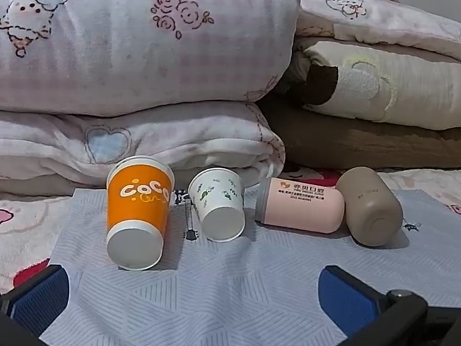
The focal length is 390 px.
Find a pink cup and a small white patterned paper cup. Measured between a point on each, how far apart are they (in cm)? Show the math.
Pink cup: at (305, 204), depth ≈ 46.9 cm
Small white patterned paper cup: at (219, 204), depth ≈ 44.9 cm
Gap in the image plane ≈ 10.9 cm
Depth gap = 46.9 - 44.9 = 2.0 cm
Total distance = √(gap in the image plane² + depth gap²) = √(10.9² + 2.0²) = 11.1 cm
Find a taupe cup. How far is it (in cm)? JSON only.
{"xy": [371, 213], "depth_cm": 43.9}
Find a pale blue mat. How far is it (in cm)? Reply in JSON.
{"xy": [211, 300], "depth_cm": 36.7}
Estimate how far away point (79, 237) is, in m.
0.46
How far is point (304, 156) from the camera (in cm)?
70.8
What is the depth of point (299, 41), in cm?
70.7
